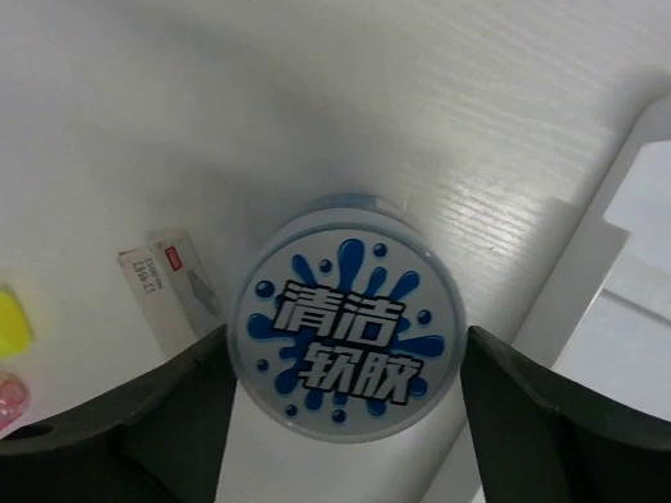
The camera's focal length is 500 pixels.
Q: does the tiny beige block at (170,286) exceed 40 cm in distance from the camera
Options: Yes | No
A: No
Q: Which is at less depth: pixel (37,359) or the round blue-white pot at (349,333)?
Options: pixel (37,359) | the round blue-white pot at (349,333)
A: the round blue-white pot at (349,333)
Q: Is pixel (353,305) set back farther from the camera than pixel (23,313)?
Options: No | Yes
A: No
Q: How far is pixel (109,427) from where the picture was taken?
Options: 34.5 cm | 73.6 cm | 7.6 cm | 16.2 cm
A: 7.6 cm
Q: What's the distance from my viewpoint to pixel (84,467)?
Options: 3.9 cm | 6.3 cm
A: 6.3 cm
